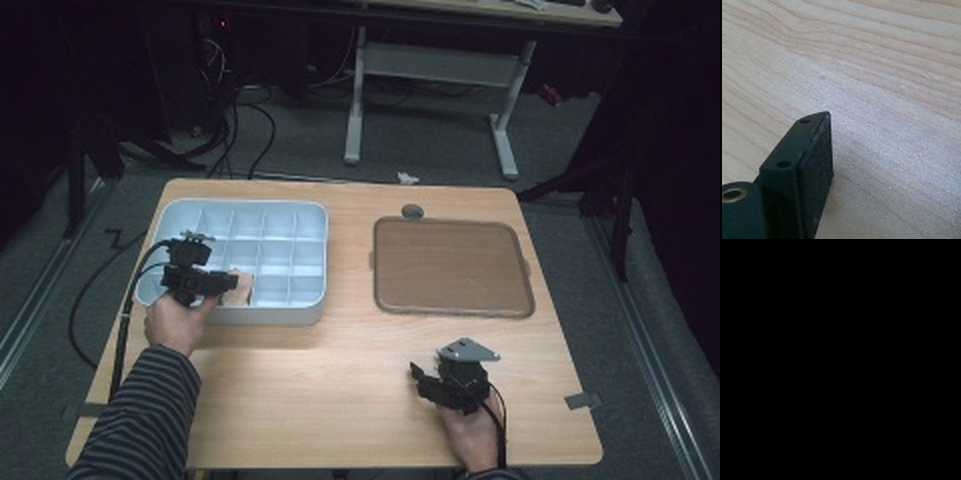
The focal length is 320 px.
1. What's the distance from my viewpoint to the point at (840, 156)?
Approximately 11.2 cm.
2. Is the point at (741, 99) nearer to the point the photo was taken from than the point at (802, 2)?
Yes.
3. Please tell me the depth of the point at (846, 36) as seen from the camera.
It's 14.1 cm away.
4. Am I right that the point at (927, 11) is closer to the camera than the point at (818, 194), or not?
No.
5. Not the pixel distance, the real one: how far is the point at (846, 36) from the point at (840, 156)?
Around 5.7 cm.
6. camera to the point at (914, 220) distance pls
Around 9.7 cm.
